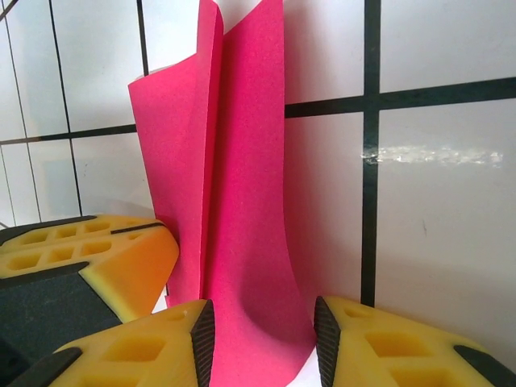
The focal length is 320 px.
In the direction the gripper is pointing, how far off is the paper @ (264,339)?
0.3in.
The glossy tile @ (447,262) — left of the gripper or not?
No.
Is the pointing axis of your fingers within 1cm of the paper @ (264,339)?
No.
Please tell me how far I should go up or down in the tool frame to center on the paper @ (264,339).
Down 0.8in.
